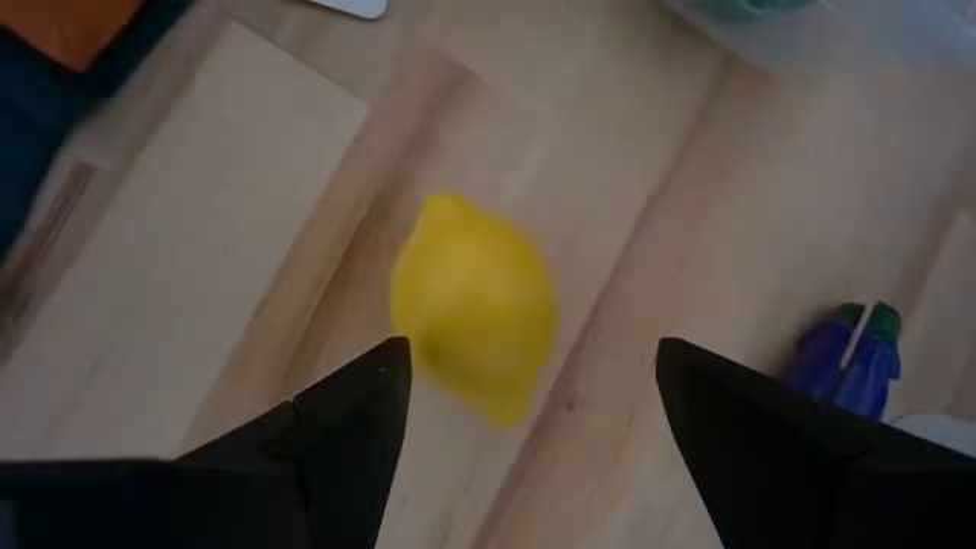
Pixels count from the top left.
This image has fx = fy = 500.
State whether the yellow toy lemon appears left or right of the gripper. Answer: Left
